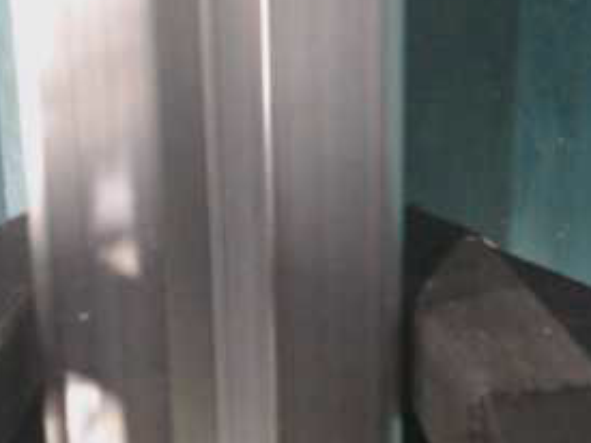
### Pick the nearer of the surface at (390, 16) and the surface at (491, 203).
The closer one is the surface at (390, 16).

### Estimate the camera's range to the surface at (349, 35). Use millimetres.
I'd say 103 mm.

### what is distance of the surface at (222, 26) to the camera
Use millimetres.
Roughly 103 mm.

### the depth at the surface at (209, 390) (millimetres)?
It's roughly 112 mm from the lens.

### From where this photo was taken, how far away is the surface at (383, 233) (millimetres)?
Looks like 109 mm.

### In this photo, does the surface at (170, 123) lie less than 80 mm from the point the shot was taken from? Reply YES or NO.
NO.

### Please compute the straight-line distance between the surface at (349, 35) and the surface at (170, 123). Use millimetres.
Roughly 15 mm in a straight line.

